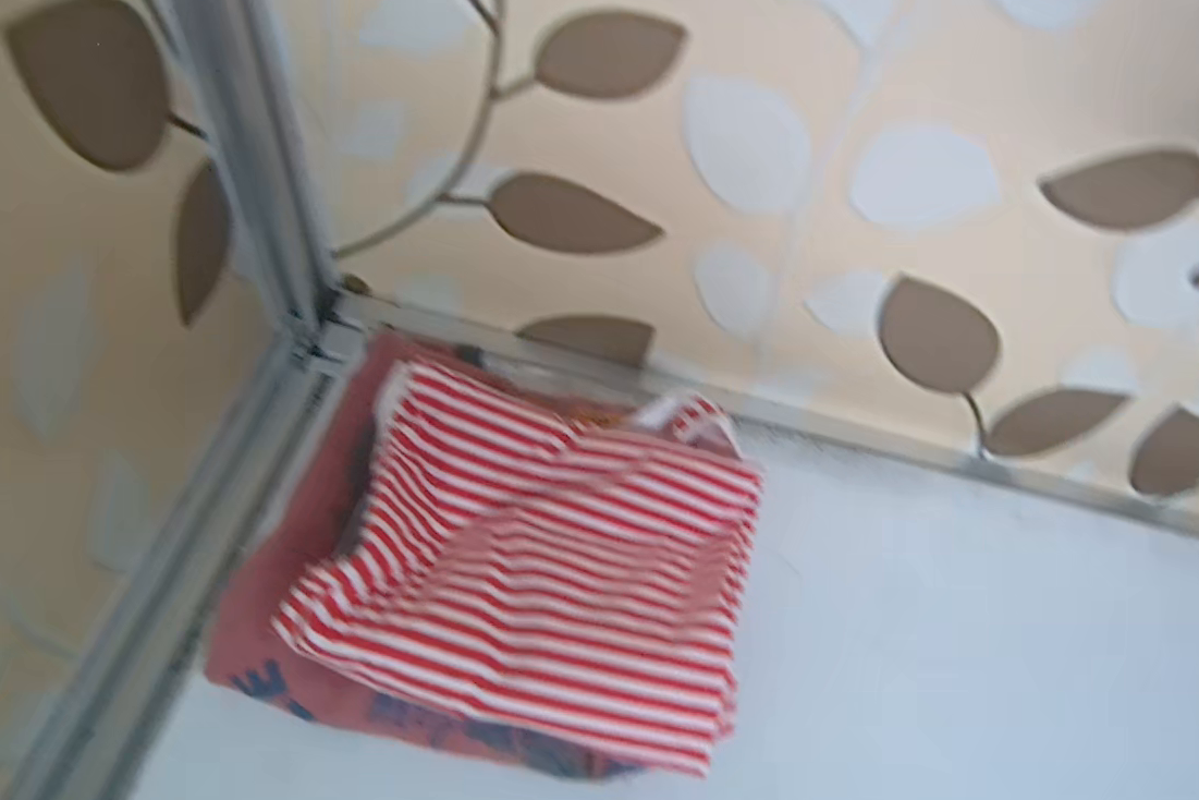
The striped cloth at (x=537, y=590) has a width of 19.0 centimeters.
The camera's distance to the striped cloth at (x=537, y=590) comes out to 36.3 centimeters.
